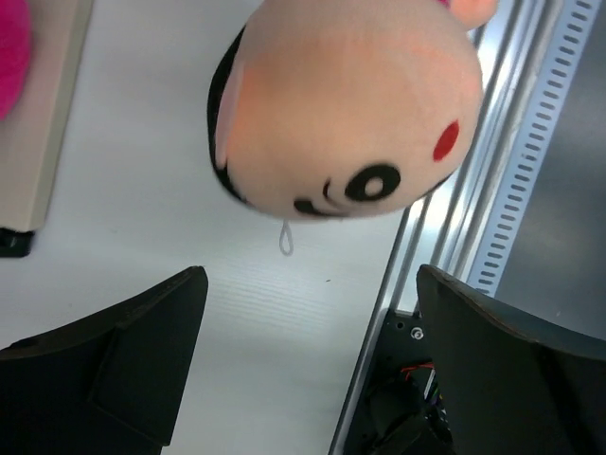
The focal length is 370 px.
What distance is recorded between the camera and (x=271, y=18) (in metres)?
0.118

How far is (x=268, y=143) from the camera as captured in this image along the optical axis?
118 mm

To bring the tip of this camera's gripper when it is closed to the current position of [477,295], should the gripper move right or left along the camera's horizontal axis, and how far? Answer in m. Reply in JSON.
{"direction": "right", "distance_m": 0.049}

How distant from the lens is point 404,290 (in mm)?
401

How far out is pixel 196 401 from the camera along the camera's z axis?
1.290 ft

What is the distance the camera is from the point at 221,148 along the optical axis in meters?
0.120

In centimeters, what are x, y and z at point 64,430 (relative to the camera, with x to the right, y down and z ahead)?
(-4.6, 3.8, 6.9)

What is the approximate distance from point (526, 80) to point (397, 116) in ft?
1.103

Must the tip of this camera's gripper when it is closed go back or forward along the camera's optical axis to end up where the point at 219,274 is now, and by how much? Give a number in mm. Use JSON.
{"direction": "forward", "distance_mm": 220}

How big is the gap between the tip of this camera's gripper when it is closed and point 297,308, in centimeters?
24.8

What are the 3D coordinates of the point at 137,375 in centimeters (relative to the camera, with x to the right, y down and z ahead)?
(-4.3, 3.7, 9.2)

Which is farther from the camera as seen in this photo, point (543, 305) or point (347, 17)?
point (543, 305)

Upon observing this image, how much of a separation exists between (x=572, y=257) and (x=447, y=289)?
404mm

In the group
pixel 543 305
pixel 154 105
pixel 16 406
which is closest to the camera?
pixel 16 406

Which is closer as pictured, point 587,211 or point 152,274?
point 152,274

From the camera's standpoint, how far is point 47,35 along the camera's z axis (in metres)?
0.286

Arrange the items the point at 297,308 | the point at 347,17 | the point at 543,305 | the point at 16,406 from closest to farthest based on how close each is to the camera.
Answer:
the point at 16,406 → the point at 347,17 → the point at 297,308 → the point at 543,305

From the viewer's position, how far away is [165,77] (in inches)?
12.83

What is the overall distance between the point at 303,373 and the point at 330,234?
158 millimetres

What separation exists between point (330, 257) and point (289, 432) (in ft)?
0.689

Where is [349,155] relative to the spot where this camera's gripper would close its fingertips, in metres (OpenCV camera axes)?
(0.013, -0.043, -0.028)

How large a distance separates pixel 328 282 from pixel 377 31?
29.8 centimetres

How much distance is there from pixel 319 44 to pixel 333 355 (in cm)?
35.4

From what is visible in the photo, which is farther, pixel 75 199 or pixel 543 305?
pixel 543 305

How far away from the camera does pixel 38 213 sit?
1.044 feet

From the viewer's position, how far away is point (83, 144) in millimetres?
328

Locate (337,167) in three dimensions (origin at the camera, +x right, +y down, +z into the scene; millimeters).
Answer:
(10, -20, 123)
